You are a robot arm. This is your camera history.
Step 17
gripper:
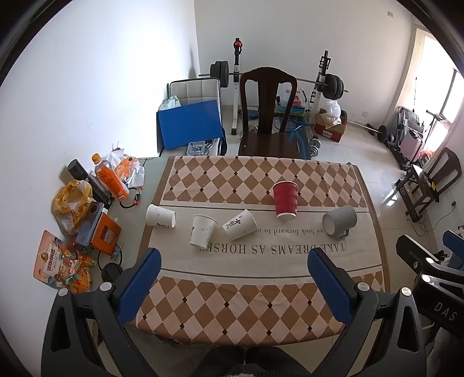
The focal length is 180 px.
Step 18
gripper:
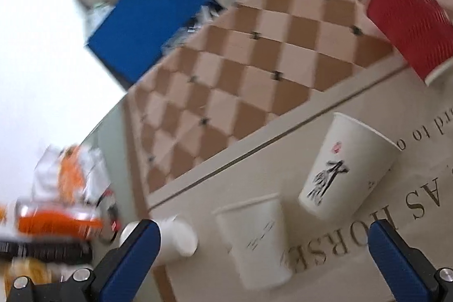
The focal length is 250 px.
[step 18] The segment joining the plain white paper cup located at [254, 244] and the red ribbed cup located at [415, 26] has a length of 27.1 cm.
